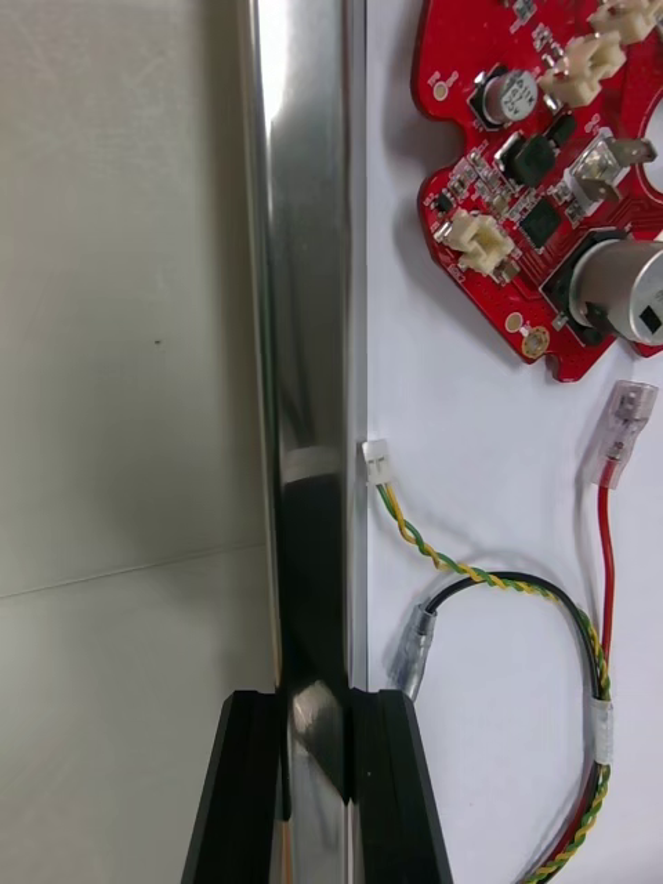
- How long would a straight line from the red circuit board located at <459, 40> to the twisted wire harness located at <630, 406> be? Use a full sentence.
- As the crow flies, the red circuit board located at <459, 40> to the twisted wire harness located at <630, 406> is 8.5 centimetres.
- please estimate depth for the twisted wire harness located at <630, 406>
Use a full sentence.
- Measured from the camera, the twisted wire harness located at <630, 406> is 12.7 centimetres away.
